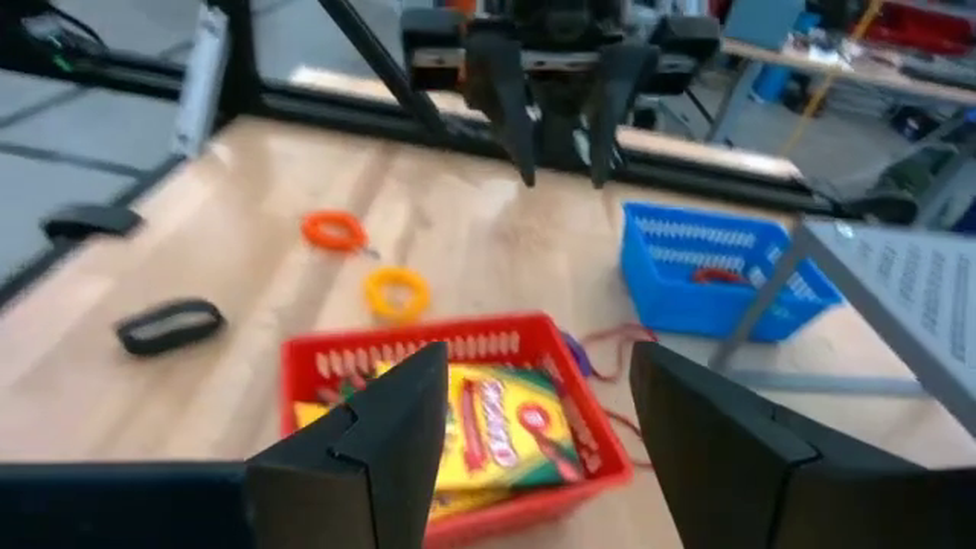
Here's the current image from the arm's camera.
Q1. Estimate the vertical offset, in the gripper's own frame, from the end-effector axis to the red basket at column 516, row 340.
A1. 8.6 centimetres down

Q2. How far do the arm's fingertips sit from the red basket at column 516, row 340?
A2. 19.2 centimetres

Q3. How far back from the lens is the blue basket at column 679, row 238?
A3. 45.0 centimetres

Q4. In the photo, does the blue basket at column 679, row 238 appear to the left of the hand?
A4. No

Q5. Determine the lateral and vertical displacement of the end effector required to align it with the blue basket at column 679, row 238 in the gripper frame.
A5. 16.1 centimetres to the right, 7.0 centimetres down

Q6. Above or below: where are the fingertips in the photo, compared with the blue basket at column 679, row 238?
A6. Below

